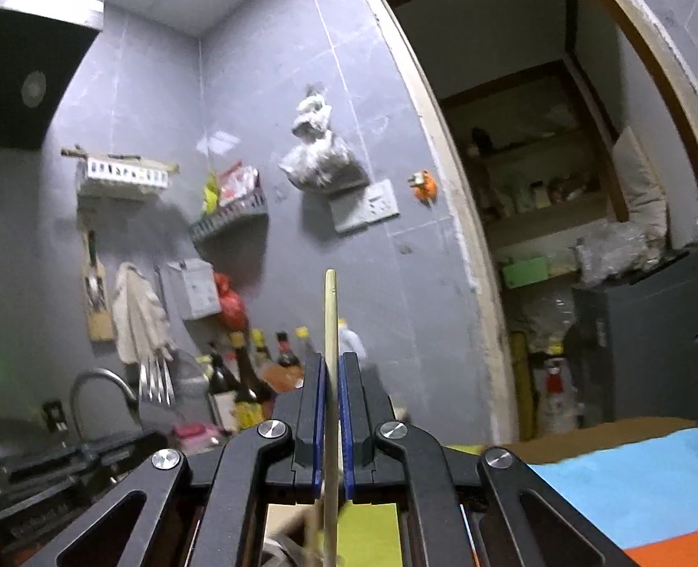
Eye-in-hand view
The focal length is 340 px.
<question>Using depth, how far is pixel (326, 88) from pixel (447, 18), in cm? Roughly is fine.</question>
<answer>About 91 centimeters</answer>
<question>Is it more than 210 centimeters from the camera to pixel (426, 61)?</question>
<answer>Nope</answer>
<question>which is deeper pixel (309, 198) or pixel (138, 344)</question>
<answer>Pixel (309, 198)</answer>
